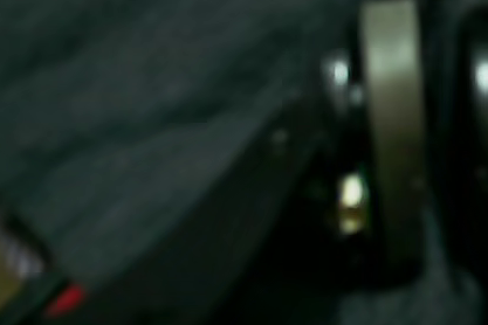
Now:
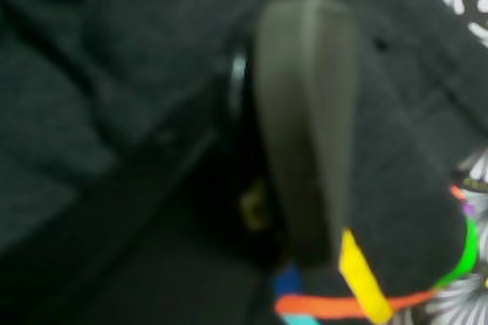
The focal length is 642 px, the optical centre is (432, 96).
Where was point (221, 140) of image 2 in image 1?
on the gripper
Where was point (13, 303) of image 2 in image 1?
on the gripper
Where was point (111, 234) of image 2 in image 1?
on the gripper
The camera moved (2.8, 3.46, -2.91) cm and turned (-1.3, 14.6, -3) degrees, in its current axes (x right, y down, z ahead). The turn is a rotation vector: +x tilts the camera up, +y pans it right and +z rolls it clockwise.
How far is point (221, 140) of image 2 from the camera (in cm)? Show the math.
Same point in image 1: it moves with the camera, so can't triangulate
Depth: about 8.5 cm
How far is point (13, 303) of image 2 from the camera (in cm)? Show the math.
Same point in image 1: it moves with the camera, so can't triangulate
Depth: about 5.8 cm
